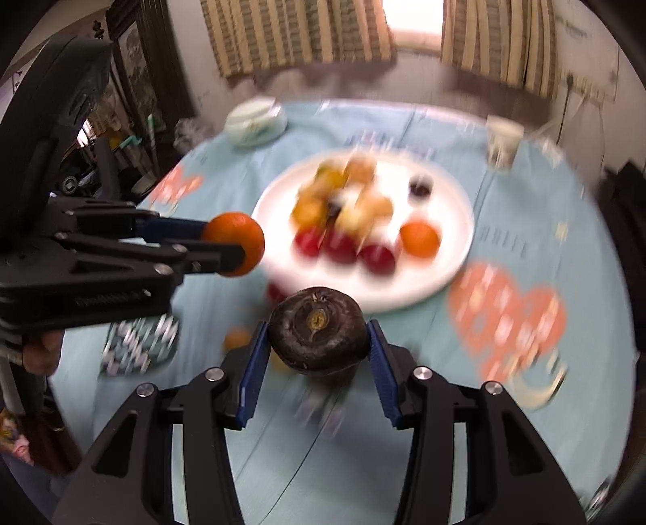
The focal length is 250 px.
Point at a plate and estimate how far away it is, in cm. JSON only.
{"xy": [416, 279], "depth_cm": 22.7}
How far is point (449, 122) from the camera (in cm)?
43.6
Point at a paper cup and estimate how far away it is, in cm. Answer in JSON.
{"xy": [505, 133], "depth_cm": 27.4}
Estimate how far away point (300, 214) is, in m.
0.268
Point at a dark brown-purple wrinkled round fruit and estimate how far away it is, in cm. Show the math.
Location: (317, 328)
Edges: (274, 350), (362, 313)
Apparent span = √((362 − 274)² + (350 − 313)²) = 95 px
Real span ≈ 4.5 cm
Distance from the camera = focal length × real span ÷ apparent span = 250 × 4.5 ÷ 95 = 11.8 cm
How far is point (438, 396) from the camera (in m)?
0.061
